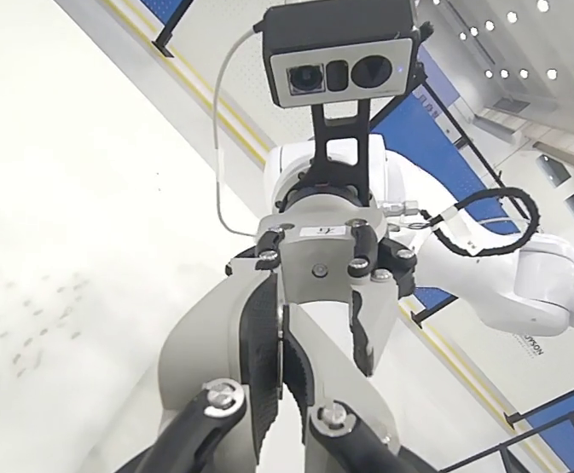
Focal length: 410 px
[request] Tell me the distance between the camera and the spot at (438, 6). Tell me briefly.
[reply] It's roughly 246.4 in from the lens.
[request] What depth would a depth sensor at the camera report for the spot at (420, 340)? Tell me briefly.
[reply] Roughly 135.3 in.
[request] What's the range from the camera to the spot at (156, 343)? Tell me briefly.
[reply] I'd estimate 14.0 in.
